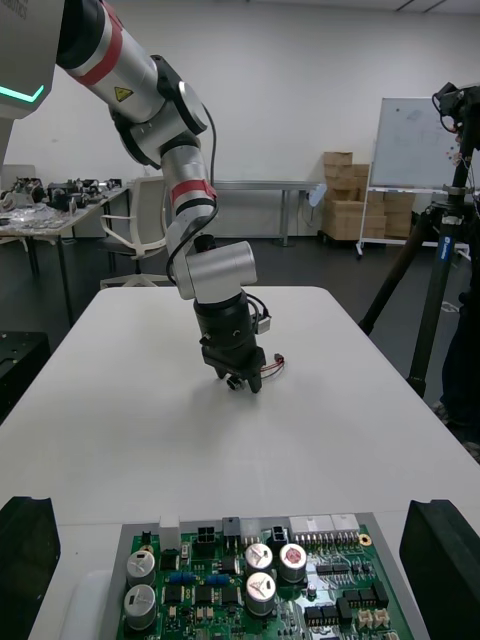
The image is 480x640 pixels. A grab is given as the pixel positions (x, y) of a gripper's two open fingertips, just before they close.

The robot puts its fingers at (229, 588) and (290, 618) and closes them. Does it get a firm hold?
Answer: Yes

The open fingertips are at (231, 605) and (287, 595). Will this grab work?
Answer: Yes

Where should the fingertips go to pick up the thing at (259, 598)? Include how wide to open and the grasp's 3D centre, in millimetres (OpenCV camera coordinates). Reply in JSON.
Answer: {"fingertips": [[212, 599], [307, 598]], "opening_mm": 59, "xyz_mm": [16, 172, 240]}

